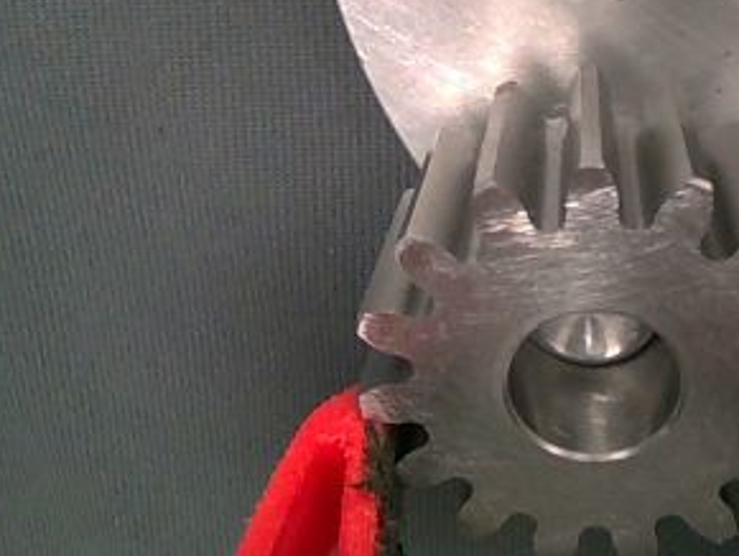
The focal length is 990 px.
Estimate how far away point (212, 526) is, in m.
0.155
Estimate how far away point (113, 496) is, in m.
0.155
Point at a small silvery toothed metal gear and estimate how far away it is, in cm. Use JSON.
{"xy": [595, 302], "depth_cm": 7.9}
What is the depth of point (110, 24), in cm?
12.5
